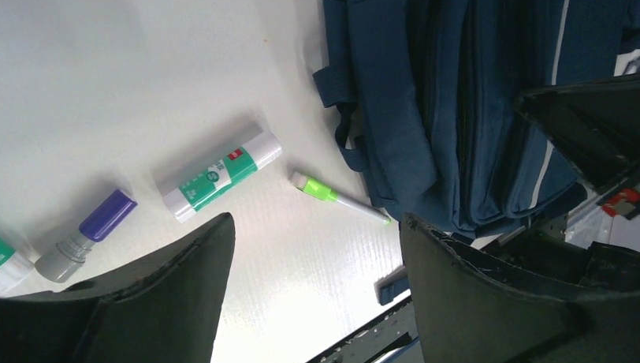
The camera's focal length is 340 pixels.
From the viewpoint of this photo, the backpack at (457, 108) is 0.234 m away.
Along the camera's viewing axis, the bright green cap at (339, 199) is 0.282 m out.
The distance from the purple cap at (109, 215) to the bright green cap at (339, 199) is 0.164 m.
